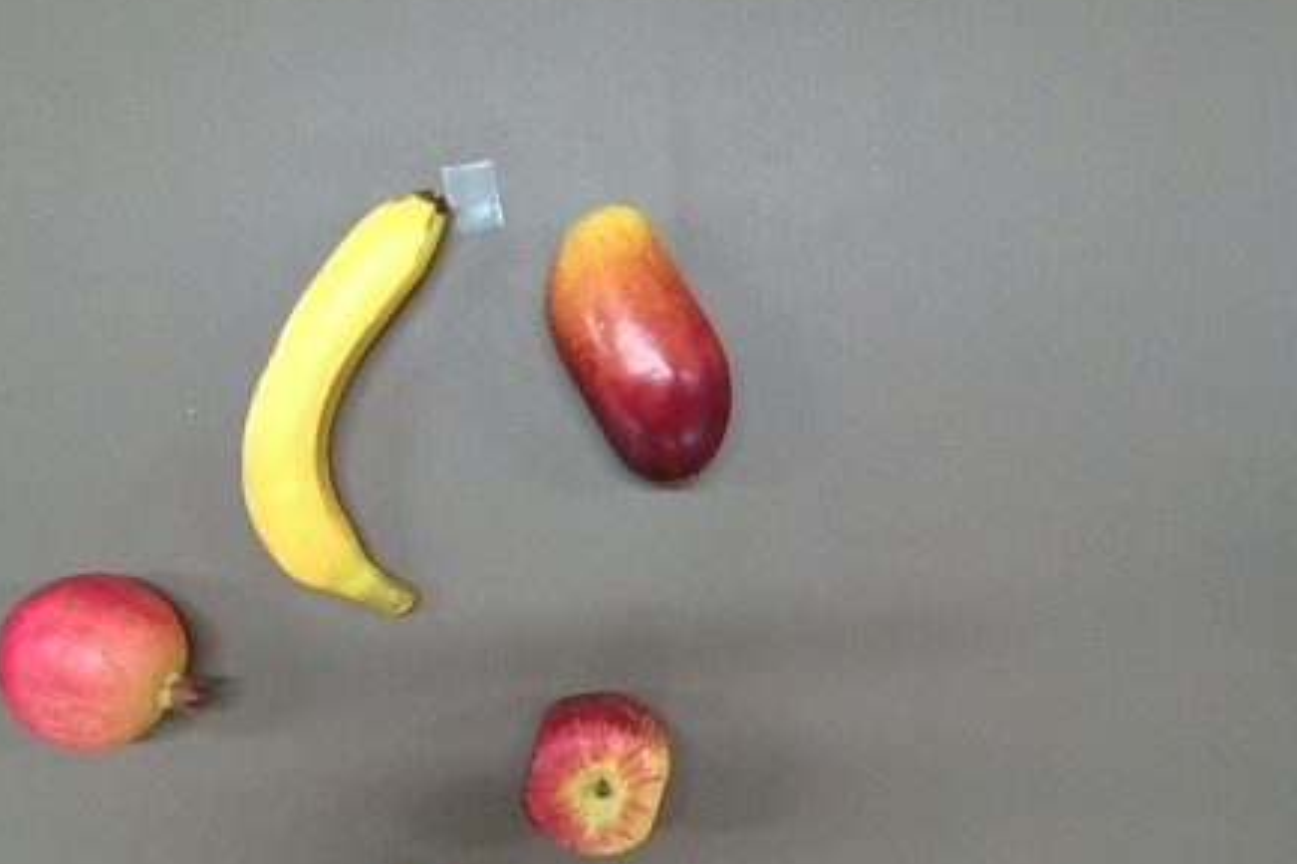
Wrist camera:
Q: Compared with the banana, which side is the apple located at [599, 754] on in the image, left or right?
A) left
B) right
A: B) right
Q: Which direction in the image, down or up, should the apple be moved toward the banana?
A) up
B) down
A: A) up
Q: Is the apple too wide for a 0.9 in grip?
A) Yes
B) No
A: A) Yes
